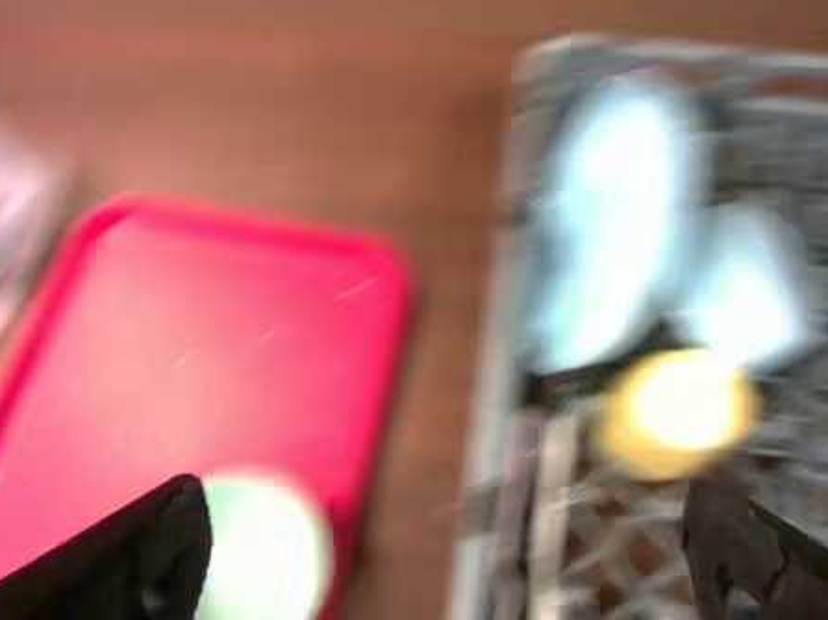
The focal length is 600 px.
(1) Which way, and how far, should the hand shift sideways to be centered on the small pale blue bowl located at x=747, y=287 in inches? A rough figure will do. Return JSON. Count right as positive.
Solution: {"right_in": 7}
